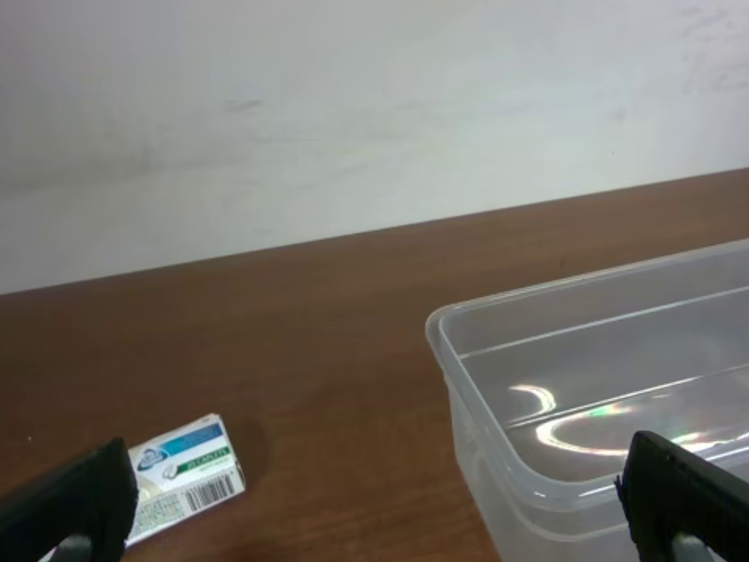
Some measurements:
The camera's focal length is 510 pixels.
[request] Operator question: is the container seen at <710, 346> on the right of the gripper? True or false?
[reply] True.
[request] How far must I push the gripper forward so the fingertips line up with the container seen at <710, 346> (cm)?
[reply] 21.3
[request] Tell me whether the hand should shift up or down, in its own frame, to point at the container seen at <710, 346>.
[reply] down
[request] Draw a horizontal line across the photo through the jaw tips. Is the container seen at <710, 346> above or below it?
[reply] Above.
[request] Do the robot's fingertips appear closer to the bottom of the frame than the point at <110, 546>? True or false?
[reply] False.
